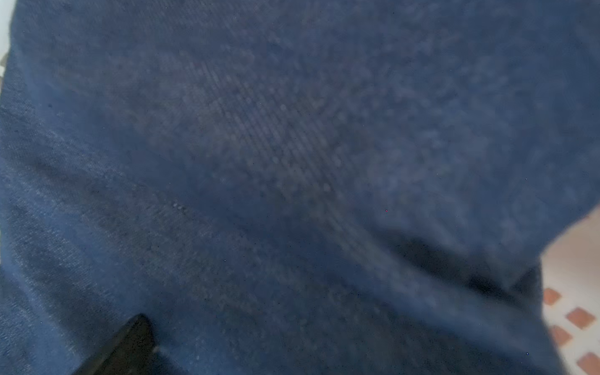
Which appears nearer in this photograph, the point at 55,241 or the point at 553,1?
the point at 553,1

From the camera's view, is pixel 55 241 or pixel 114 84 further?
pixel 55 241

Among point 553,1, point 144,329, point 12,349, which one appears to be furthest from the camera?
point 12,349

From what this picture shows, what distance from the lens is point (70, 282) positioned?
9.7 cm

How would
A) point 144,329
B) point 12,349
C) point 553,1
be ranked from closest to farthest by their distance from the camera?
point 553,1
point 144,329
point 12,349

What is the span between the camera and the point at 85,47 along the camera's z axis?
0.231 ft

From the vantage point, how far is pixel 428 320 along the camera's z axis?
0.240 ft

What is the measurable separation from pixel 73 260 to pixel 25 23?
74 mm

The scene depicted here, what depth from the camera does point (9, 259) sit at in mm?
107

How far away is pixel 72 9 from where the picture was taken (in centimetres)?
7.1

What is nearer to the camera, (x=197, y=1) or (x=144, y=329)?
(x=197, y=1)

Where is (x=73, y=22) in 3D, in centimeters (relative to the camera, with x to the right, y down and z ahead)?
(-6.3, -4.3, 7.1)

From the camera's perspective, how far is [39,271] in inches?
3.92

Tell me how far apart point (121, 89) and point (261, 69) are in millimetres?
38

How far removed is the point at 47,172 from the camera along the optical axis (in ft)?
0.296

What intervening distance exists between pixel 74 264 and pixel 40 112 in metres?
0.050

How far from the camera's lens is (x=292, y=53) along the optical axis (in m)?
0.059

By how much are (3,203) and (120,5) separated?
94 millimetres

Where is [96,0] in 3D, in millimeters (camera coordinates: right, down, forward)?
(-55, -47, 69)

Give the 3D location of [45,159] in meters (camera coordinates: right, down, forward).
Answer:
(-0.088, -0.009, 0.090)

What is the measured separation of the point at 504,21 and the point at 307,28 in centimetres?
3.7

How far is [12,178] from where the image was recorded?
9.4 cm

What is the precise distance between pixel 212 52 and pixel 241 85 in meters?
0.011
